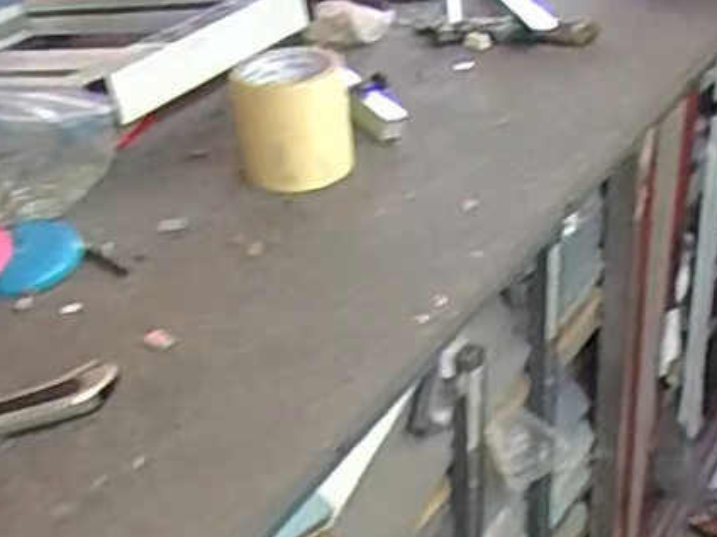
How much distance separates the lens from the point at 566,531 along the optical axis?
49.87 inches

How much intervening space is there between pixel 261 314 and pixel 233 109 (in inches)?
10.11

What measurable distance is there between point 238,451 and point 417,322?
153 millimetres

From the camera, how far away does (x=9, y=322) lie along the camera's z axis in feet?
2.423

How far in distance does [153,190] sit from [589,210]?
423 millimetres

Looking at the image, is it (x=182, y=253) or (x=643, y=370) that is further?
(x=643, y=370)

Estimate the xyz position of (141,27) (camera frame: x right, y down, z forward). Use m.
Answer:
(-0.256, -0.284, 1.213)

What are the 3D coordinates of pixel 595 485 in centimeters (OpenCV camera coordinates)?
(28.5, 26.1, 124.7)

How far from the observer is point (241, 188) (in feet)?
2.798

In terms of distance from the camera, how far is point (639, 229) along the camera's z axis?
3.496ft

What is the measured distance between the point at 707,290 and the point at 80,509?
1096mm

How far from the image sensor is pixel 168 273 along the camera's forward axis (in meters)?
0.762

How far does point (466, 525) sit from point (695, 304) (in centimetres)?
68.5

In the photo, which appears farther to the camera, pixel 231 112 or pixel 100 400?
pixel 231 112

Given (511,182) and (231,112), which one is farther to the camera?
(231,112)

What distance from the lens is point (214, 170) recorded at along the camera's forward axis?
0.883 m

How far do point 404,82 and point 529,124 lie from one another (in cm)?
21.0

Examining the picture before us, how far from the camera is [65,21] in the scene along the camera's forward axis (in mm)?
1279

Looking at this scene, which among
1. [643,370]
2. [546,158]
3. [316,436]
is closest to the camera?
[316,436]

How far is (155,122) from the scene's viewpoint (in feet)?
3.138

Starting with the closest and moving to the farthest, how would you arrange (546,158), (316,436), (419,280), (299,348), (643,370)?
(316,436), (299,348), (419,280), (546,158), (643,370)

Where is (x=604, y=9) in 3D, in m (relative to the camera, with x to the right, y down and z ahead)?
(0.285, -0.301, 1.201)

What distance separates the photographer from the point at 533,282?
3.034ft
